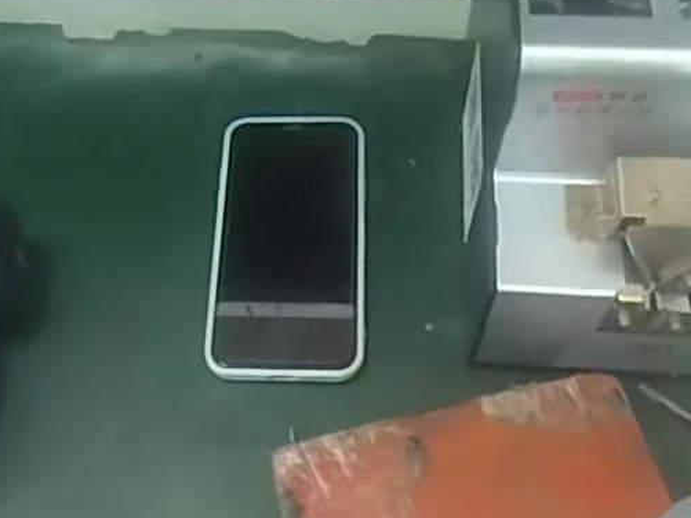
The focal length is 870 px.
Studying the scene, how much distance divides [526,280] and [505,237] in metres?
0.020

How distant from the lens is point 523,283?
0.341m

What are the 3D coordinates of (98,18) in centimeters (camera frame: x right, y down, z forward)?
(-14.4, -14.1, 49.9)

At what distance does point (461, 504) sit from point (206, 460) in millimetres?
116

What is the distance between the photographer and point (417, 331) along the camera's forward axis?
412 mm

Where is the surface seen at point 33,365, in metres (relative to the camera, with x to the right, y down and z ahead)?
(-0.147, 0.050, 0.401)

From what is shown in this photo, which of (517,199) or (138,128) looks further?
(138,128)

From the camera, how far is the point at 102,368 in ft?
1.323

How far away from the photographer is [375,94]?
0.476 metres

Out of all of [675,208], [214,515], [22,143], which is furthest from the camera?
[22,143]

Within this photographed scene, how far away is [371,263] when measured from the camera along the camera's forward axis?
1.401 ft

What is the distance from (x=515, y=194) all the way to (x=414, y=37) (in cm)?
16.9

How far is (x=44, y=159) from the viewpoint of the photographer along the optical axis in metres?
0.460

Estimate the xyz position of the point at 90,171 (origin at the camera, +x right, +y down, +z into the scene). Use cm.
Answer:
(-13.6, -4.7, 45.4)

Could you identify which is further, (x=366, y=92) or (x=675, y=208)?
(x=366, y=92)

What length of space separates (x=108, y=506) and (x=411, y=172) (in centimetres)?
22.2

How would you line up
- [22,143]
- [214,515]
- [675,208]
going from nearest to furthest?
1. [675,208]
2. [214,515]
3. [22,143]

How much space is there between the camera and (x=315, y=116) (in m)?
0.468

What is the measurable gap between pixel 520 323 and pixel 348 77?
0.582 feet

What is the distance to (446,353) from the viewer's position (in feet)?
1.338

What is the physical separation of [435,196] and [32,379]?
0.716ft

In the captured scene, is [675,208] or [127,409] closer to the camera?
[675,208]

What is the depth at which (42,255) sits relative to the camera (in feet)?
1.397
